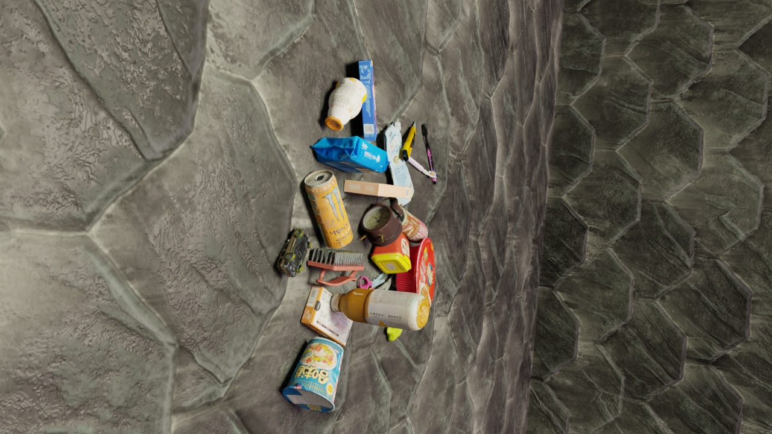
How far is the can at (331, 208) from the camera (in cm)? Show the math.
Opposite edges: (316, 170), (341, 247)
True span ≈ 15.2 cm
Apparent span = √((341 - 316)² + (247 - 170)²) = 81 px
Focal length ≈ 550 px
Depth = focal length · true span / apparent span = 550 · 15.2 / 81 = 103.2 cm
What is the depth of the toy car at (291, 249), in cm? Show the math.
Opposite edges: (305, 230), (285, 274)
True span ≈ 8.5 cm
Apparent span = √((305 - 285)² + (274 - 230)²) = 48 px
Depth = focal length · true span / apparent span = 550 · 8.5 / 48 = 97.4 cm
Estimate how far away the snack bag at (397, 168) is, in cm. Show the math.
Opposite edges: (390, 124), (406, 204)
True span ≈ 19.2 cm
Apparent span = √((406 - 390)² + (204 - 124)²) = 82 px
Depth = focal length · true span / apparent span = 550 · 19.2 / 82 = 128.8 cm
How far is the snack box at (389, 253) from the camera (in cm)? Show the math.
Opposite edges: (371, 254), (409, 254)
True span ≈ 8.9 cm
Apparent span = 409 - 371 = 38 px
Depth = focal length · true span / apparent span = 550 · 8.9 / 38 = 128.8 cm
